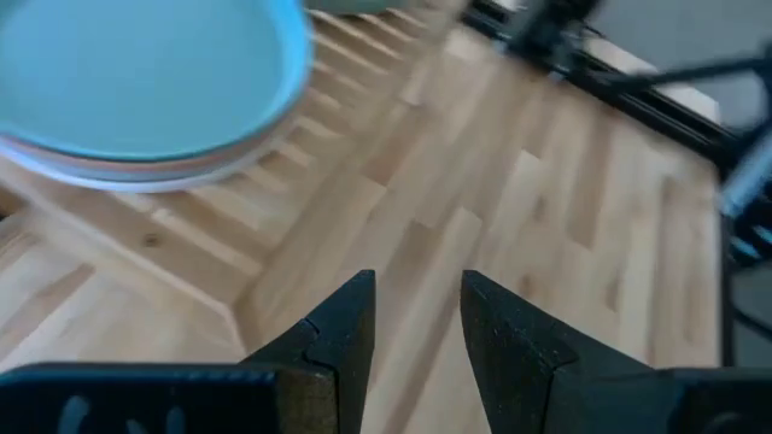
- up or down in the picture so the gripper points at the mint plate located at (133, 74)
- Up
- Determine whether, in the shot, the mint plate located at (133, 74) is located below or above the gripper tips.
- Above
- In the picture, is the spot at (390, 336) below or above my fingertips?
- Below
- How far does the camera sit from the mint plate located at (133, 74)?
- 23cm
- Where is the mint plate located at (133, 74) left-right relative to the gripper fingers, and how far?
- Left 16cm
